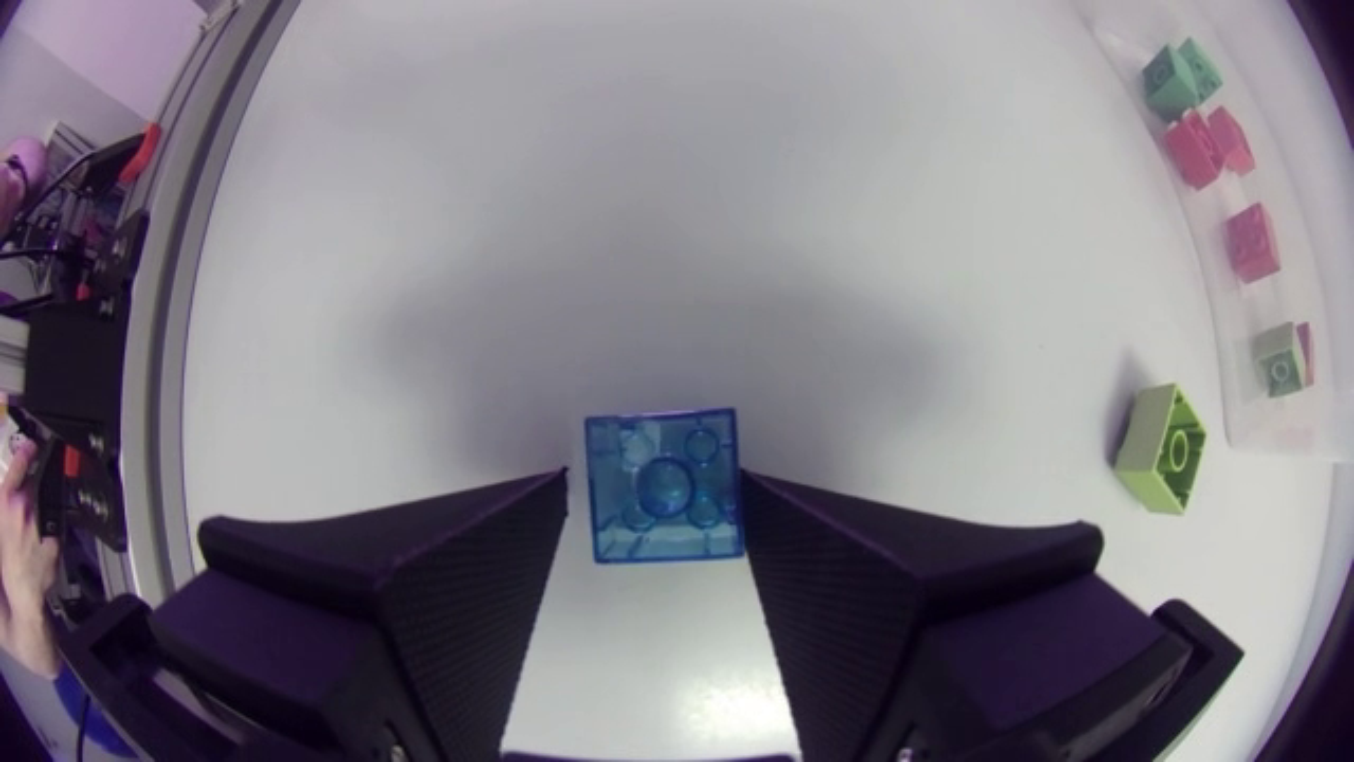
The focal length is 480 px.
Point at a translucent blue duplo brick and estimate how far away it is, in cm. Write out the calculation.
Location: (661, 454)
Opposite edges: (659, 412), (669, 560)
Span in the image = sqrt((669 - 659)**2 + (560 - 412)**2) = 148 px
Physical span ~ 3.4 cm
Distance from the camera = focal length * physical span / span in the image = 480 * 3.4 / 148 = 11.0 cm
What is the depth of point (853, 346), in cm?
11.9
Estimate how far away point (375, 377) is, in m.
0.13
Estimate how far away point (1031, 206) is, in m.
0.12
